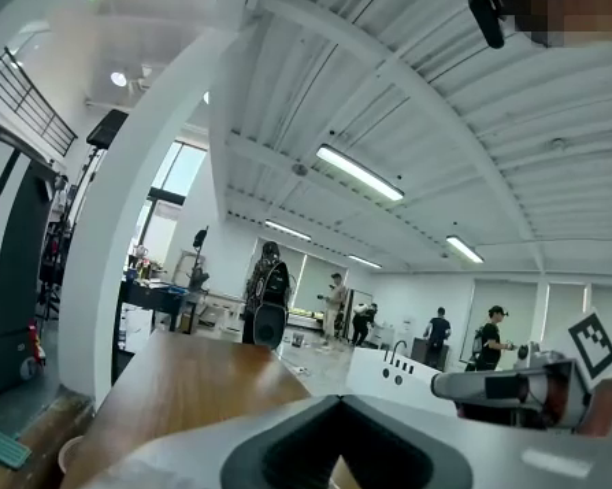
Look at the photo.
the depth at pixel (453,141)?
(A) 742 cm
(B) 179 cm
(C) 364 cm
(B)
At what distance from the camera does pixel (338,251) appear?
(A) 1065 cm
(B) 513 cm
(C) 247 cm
(B)
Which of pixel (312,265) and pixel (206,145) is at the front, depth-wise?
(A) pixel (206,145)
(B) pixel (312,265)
(B)
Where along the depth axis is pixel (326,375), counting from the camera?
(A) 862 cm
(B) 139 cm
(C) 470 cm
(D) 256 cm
(D)
